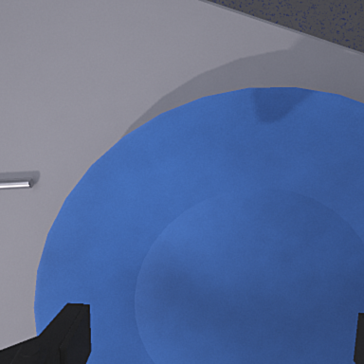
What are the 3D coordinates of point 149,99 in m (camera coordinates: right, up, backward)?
(-0.019, 0.048, -0.193)

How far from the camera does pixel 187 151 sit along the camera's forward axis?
18.5 cm

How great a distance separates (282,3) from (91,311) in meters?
1.080

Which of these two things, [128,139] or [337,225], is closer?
[128,139]

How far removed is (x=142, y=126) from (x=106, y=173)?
0.107 feet

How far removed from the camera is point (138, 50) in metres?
0.188

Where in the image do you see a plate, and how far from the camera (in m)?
[239, 232], 0.205 m

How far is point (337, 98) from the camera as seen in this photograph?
0.569 feet

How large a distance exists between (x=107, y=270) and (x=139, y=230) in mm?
32

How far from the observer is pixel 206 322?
0.216m

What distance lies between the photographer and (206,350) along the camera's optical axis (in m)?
0.220

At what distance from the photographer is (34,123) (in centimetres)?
19.4

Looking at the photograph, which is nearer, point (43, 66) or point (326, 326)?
point (43, 66)

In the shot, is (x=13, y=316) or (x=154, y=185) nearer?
(x=154, y=185)

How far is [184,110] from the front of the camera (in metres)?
0.173

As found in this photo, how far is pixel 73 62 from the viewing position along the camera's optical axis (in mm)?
188

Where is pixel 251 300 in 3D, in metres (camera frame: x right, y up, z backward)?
(0.044, -0.075, -0.214)
